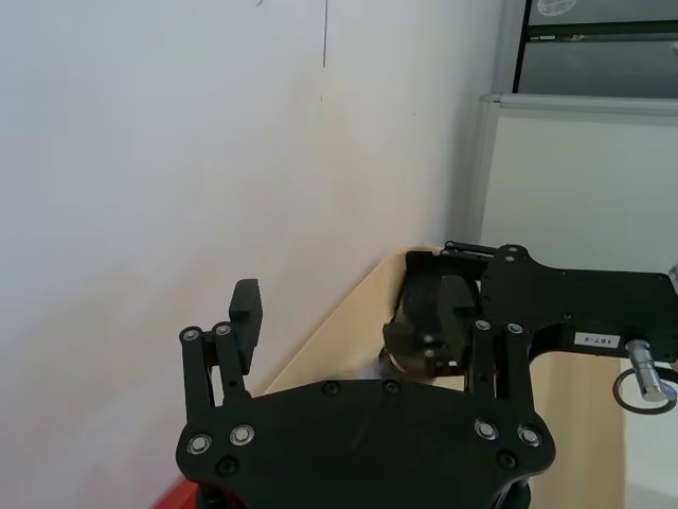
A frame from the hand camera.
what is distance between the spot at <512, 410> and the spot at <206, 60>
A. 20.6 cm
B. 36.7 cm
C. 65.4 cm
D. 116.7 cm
A.
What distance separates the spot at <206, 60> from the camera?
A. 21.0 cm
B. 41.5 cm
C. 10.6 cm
A.
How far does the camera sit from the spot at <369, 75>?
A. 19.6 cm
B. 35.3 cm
B.
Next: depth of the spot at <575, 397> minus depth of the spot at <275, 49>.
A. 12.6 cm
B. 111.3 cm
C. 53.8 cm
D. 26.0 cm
A.
